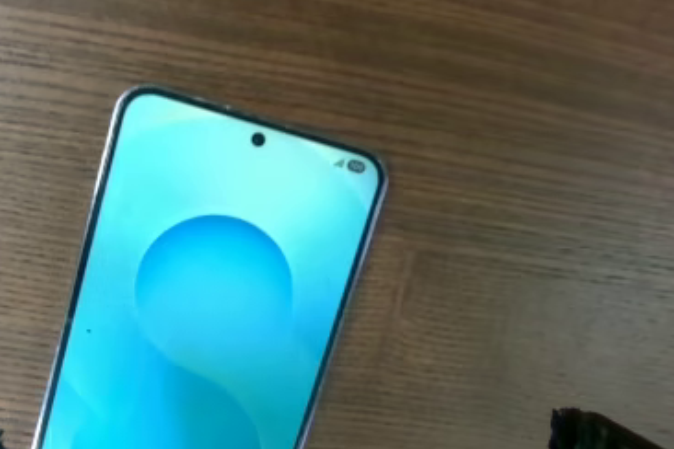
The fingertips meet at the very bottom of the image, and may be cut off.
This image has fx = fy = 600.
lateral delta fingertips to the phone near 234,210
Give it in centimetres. Left by 1.3 centimetres.
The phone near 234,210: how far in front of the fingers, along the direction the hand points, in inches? 2.7 inches.
